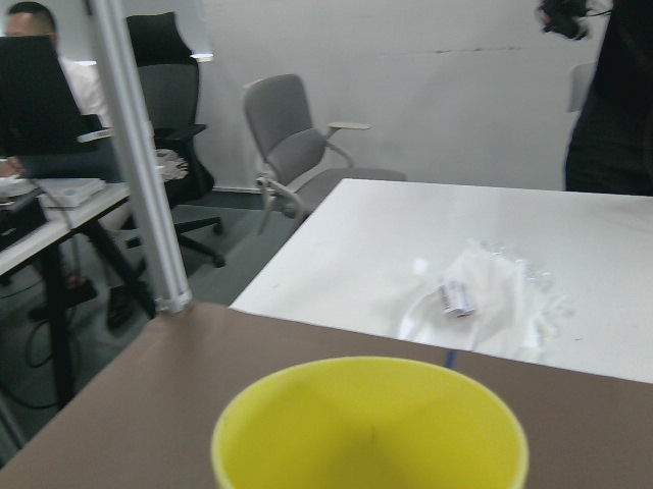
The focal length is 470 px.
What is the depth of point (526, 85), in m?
2.10
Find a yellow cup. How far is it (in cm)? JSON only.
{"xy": [352, 422], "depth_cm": 14.8}
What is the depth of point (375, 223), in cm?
102.1
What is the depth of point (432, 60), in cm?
217.6
